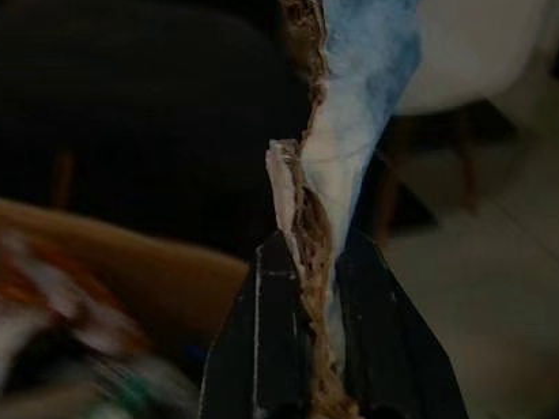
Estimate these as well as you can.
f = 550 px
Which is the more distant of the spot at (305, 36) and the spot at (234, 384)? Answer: the spot at (305, 36)
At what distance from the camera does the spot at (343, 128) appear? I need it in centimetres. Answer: 9.3 cm
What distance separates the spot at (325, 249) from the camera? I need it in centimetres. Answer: 8.5 cm
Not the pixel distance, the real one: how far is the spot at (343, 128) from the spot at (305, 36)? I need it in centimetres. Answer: 2.4 cm
